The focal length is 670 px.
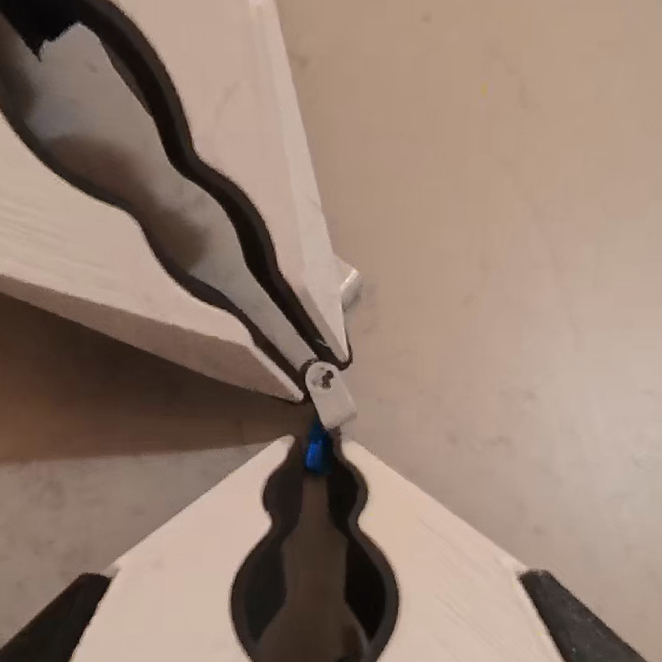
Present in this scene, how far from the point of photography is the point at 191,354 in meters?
0.132

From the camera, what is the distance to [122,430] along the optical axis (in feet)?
0.514

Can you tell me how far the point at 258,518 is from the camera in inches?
3.98

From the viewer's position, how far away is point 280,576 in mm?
101

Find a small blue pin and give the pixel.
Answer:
(314,450)
